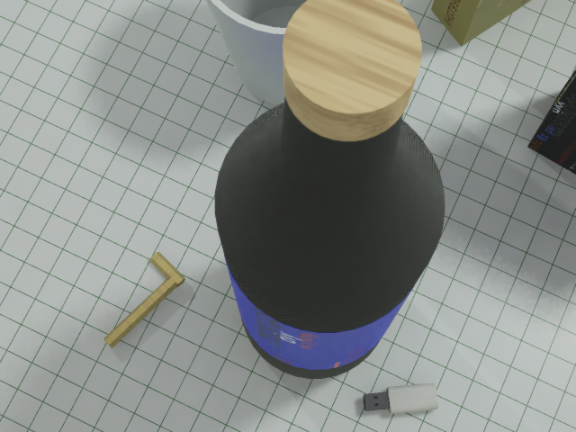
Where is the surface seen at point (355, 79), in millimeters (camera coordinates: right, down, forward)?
(14, -29, 207)

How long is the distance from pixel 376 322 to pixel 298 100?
0.513 feet

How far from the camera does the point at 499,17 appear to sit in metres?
0.534

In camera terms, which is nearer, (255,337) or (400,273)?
(400,273)

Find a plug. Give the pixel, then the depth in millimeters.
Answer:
[403,399], 476 millimeters

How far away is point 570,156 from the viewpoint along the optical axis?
502mm

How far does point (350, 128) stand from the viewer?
0.213m

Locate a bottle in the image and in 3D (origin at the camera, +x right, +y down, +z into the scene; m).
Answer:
(331, 192), at (0.012, -0.006, 0.258)

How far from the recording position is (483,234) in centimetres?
50.9

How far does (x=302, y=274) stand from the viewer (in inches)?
11.60

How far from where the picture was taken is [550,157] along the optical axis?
1.693ft

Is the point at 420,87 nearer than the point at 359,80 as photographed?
No

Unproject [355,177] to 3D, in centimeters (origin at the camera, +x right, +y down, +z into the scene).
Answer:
(1.7, -1.0, 24.8)

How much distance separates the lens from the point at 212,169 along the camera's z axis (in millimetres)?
518

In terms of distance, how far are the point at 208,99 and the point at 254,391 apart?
16.0 cm

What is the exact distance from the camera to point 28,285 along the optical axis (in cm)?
50.1

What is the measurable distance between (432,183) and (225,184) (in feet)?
0.216

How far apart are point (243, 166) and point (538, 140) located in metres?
0.256

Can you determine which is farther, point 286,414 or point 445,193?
point 445,193
